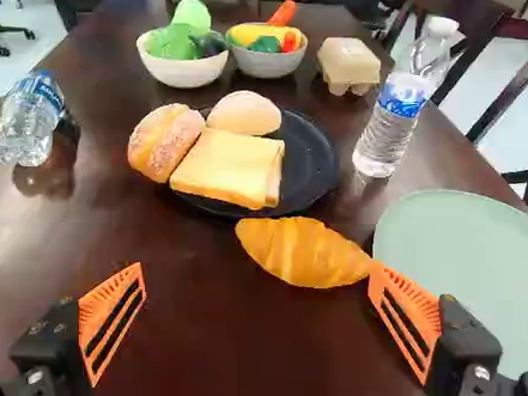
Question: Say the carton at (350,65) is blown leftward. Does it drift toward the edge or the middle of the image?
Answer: The middle.

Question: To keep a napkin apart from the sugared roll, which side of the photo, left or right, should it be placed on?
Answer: Right.

